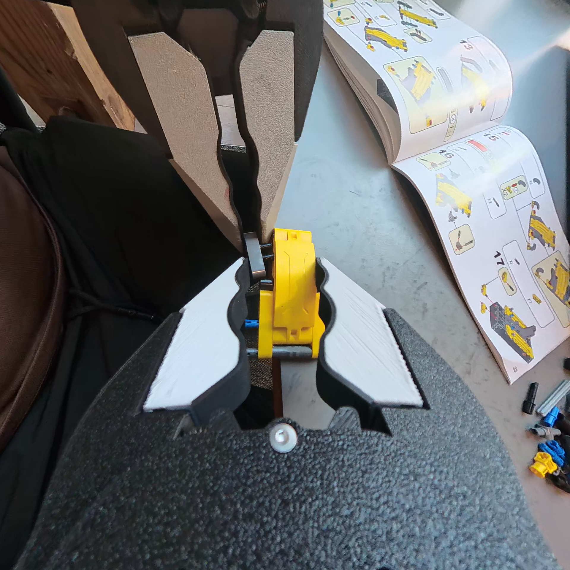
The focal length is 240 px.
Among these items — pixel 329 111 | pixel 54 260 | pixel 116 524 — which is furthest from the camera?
pixel 54 260

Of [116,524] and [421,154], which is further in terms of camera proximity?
[421,154]

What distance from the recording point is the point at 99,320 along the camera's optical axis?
8.38 inches

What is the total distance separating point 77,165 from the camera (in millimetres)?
237

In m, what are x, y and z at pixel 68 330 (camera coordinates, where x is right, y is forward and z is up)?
(-0.182, 0.201, -0.039)

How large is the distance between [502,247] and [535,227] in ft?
0.14

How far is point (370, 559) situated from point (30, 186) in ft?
1.09

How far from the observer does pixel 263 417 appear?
18.7 centimetres

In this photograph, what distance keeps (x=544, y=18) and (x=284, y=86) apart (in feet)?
1.24

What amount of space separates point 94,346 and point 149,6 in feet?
0.74

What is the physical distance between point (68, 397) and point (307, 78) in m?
0.27

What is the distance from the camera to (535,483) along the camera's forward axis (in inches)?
6.43

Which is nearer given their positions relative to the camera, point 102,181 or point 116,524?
point 116,524

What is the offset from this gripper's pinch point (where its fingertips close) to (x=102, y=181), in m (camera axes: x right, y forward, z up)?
(-0.183, 0.087, 0.090)

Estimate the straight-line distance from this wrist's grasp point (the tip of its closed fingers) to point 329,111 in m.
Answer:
0.13

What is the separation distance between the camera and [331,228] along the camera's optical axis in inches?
6.52

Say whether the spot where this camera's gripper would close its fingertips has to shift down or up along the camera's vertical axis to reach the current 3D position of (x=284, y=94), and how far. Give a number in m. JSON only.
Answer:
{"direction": "up", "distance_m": 0.073}

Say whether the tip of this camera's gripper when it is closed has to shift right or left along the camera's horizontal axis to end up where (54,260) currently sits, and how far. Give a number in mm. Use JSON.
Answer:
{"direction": "left", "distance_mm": 194}

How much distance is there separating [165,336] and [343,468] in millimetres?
66

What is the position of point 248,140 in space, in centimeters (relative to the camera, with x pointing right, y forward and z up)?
(-1.8, 11.9, 7.2)

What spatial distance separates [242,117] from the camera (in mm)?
110

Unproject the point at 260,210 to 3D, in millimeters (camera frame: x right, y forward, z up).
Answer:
(-14, 135, 42)

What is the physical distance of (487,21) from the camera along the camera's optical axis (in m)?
0.24

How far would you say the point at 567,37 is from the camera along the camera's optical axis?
0.26 metres

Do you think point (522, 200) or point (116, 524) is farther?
point (522, 200)

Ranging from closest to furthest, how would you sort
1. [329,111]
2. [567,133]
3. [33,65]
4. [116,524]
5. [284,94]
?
[116,524]
[284,94]
[329,111]
[567,133]
[33,65]

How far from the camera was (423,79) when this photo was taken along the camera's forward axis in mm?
171
